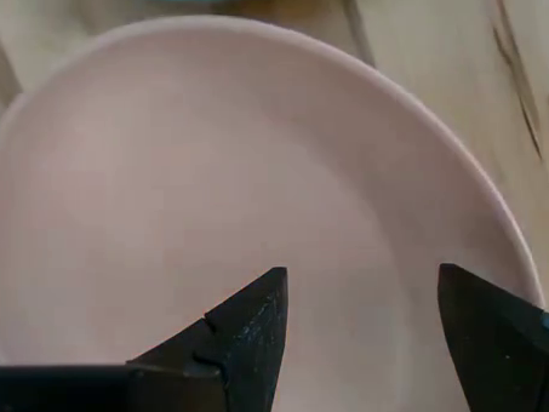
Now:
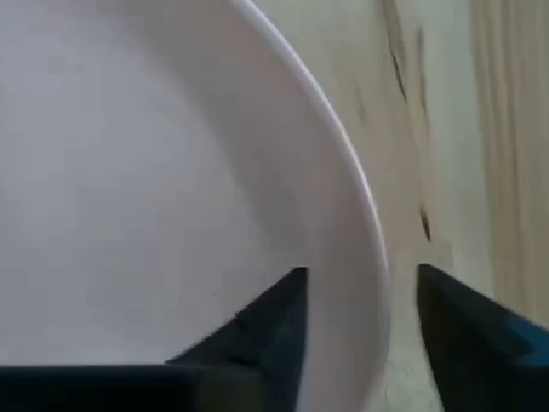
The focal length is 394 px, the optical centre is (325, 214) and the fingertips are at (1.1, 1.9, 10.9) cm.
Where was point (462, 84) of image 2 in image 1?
out of view
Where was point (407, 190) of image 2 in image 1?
[548, 237]
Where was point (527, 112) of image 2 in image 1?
out of view
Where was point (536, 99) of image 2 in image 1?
out of view
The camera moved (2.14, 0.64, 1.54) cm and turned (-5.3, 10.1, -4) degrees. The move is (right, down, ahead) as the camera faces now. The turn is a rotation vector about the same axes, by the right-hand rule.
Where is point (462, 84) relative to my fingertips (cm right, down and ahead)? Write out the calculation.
Match in image 1: out of view, so can't triangulate
Estimated depth: about 10.1 cm
Right of the camera = (x - centre x) * depth / focal length = (462 - 325) * 10.1 / 394 = 3.5 cm
Down from the camera = (y - centre y) * depth / focal length = (84 - 214) * 10.1 / 394 = -3.3 cm
Offset = (right, down, depth) - fingertips = (3.5, -3.3, 10.1) - (1.1, 1.9, 10.9) = (2.4, -5.2, -0.8) cm
Would the fingertips close on that exact spot? no
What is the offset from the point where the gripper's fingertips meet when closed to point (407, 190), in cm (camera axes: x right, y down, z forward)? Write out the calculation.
Match in image 1: (548, 237)
Lens distortion: small
With the camera's turn undone = (548, 237) rotated by (5.3, -10.1, 4) degrees = (463, 212)
Parallax in x = 463 - 407 = 56 px
Pixels from centre = 463 - 325 = 138 px
Depth = (focal length * move right - pixels from centre * move ahead) / parallax = (394 * 2.14 - 138 * 1.54) / 56 = (843.16 - 212.52) / 56 = 630.64 / 56 = 11.3 cm
Right of the camera = (x - centre x) * depth / focal length = (407 - 325) * 11.3 / 394 = 2.4 cm
Down from the camera = (y - centre y) * depth / focal length = (190 - 214) * 11.3 / 394 = -0.7 cm
Offset = (right, down, depth) - fingertips = (2.4, -0.7, 11.3) - (1.1, 1.9, 10.9) = (1.3, -2.6, 0.4) cm
Would the fingertips close on that exact spot? no
